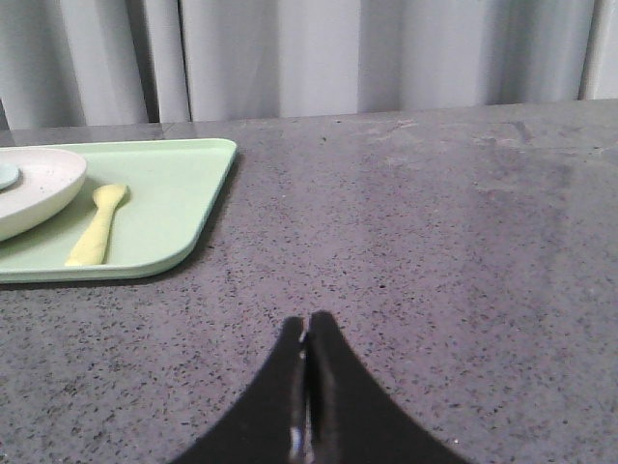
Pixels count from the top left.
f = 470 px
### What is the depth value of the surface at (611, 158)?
17.6 inches

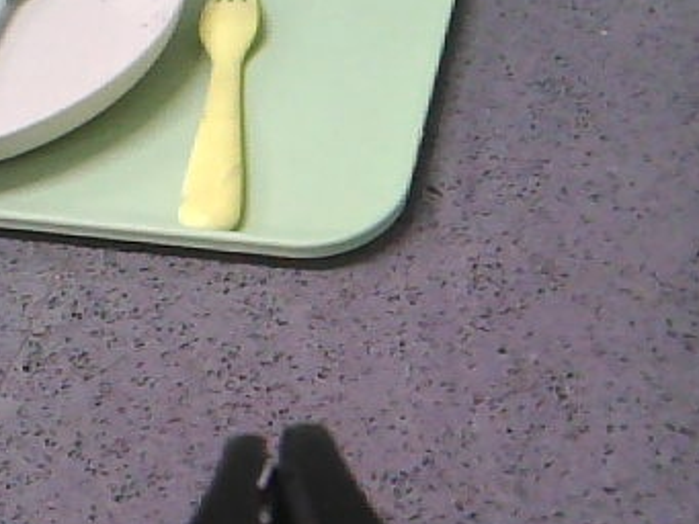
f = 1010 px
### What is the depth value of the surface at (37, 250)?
14.0 inches

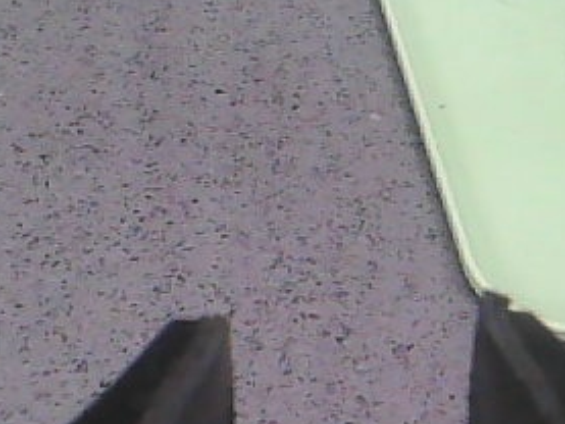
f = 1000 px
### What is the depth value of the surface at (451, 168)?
14.9 inches

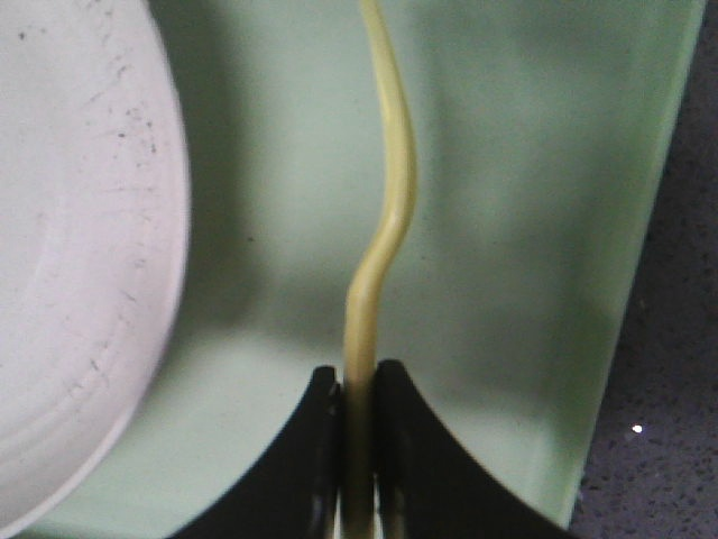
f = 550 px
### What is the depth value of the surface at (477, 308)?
6.0 inches

